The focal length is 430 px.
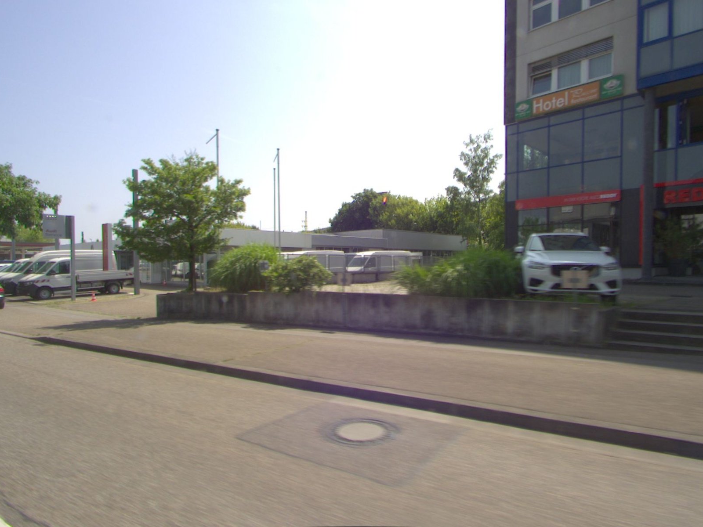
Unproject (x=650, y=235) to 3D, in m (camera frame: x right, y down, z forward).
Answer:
(11.24, -1.03, 16.08)

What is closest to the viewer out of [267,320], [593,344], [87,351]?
[593,344]

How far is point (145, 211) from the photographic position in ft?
47.7

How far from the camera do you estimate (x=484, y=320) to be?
8.71m

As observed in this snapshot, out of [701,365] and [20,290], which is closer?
[701,365]

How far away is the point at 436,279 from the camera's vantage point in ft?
31.5

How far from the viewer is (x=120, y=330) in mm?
10978

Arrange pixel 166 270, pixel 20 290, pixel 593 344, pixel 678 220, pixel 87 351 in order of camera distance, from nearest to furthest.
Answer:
pixel 593 344, pixel 87 351, pixel 678 220, pixel 20 290, pixel 166 270

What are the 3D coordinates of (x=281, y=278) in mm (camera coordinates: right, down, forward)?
(-1973, 402, 12217)

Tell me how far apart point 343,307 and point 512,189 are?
46.9 ft

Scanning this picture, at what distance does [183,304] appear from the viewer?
14.2 metres

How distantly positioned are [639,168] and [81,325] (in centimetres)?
2085

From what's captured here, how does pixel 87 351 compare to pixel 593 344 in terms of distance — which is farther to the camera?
pixel 87 351

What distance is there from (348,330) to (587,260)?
538cm

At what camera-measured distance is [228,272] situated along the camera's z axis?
1338 cm

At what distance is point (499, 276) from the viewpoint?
9.81 m

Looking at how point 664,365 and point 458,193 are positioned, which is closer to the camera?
point 664,365

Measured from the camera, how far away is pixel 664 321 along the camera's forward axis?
7.79 metres

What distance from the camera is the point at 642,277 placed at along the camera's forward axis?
1742 centimetres

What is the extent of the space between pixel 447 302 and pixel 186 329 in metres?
6.57

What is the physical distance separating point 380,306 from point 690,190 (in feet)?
46.2

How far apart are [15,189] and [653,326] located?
2925 centimetres

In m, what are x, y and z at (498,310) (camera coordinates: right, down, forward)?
(2.95, 0.90, 8.55)
